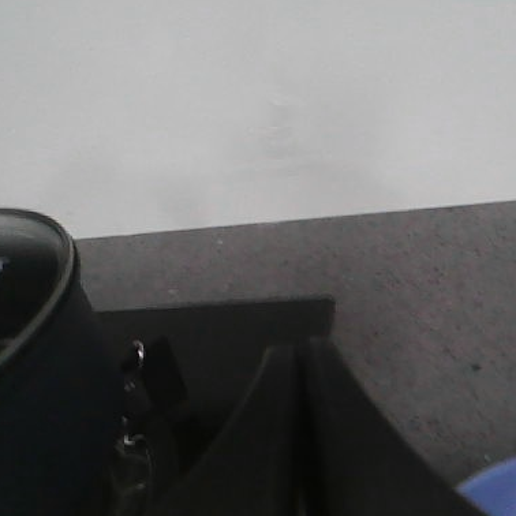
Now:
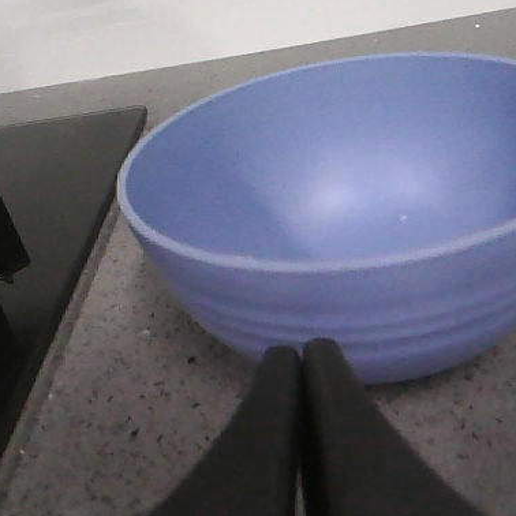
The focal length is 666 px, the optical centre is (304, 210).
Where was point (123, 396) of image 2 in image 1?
out of view
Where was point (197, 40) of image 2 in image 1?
[381, 191]
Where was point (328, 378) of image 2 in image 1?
on the gripper
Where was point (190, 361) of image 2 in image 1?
out of view
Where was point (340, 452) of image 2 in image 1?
on the gripper
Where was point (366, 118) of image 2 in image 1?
out of view
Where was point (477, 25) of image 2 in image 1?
out of view
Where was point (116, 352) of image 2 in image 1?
out of view
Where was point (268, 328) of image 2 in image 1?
out of view
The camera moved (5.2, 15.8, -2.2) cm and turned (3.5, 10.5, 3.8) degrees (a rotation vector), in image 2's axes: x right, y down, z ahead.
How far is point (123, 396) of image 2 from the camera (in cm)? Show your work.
Match in image 1: out of view, so can't triangulate
Depth by eye ~ 22.8 cm
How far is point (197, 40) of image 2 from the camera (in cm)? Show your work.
Match in image 1: (381, 191)
Lens distortion: small
Without the rotation = (381, 191) rotated by (-3.5, -10.5, -3.8) degrees = (259, 231)
Shift in y = 231 - 40 = 191 px
Pixels from centre = 231 - 210 = 21 px
Depth = (focal length * move down - pixels from centre * move ahead) / shift = (666 * 15.8 - 21 * (-2.2)) / 191 = (10522.8 - (-46.2)) / 191 = 10569 / 191 = 55.3 cm
